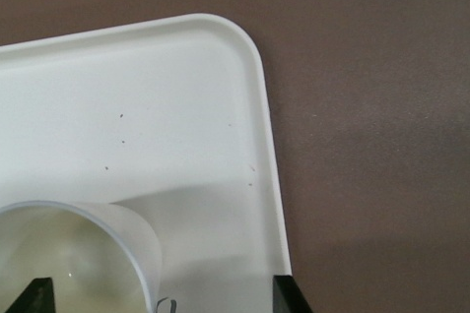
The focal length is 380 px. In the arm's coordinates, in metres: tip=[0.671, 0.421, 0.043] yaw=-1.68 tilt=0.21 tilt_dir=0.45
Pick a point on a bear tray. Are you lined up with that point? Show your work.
Bear tray: at (197, 94)
Spot straight below the gripper: (163, 283)
Error right in the image ≈ 0.013 m
Error up in the image ≈ 0.089 m
Image right, in the arm's axes = (cos(yaw), sin(yaw)) = (cos(-1.68), sin(-1.68)) = (-0.109, -0.994)
Image up, in the arm's axes = (-sin(yaw), cos(yaw)) = (0.994, -0.109)
Move = error right × image right + error up × image up = 0.013 × (-0.109, -0.994) + 0.089 × (0.994, -0.109) = (0.087, -0.023) m
Goal = tip + move = (0.671, 0.421) + (0.087, -0.023) = (0.758, 0.398) m
Distance to move = √(0.087² + (-0.023)²) = 0.090 m
Lined up (within 0.02 m)? 0.090 ≥ 0.02, so no
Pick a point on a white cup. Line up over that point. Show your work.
White cup: at (93, 301)
Spot straight below the gripper: (163, 283)
Error right in the image ≈ -0.043 m
Error up in the image ≈ -0.020 m
Image right, in the arm's axes = (cos(yaw), sin(yaw)) = (cos(-1.68), sin(-1.68)) = (-0.109, -0.994)
Image up, in the arm's axes = (-sin(yaw), cos(yaw)) = (0.994, -0.109)
Move = error right × image right + error up × image up = -0.043 × (-0.109, -0.994) + (-0.020) × (0.994, -0.109) = (-0.015, 0.045) m
Goal = tip + move = (0.671, 0.421) + (-0.015, 0.045) = (0.656, 0.466) m
Distance to move = √((-0.015)² + 0.045²) = 0.047 m
Lined up to begin with (within 0.02 m)? 0.047 ≥ 0.02, so no
